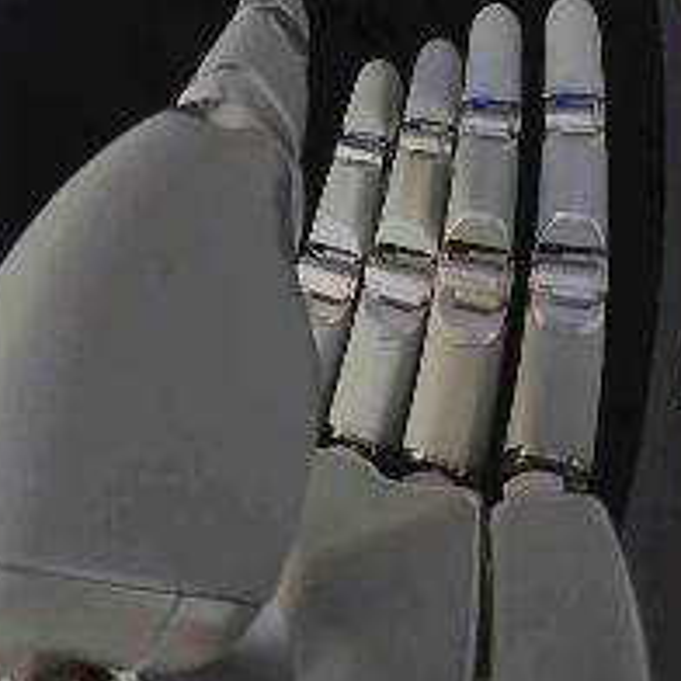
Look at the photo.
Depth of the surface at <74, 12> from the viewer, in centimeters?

58.7 centimeters

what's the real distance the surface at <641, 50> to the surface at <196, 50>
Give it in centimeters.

60.7 centimeters

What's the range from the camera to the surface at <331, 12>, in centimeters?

55.1 centimeters

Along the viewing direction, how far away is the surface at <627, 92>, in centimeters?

52.9 centimeters

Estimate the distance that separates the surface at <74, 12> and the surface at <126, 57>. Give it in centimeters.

13.9 centimeters

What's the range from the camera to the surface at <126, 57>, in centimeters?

58.0 centimeters

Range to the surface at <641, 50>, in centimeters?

52.6 centimeters

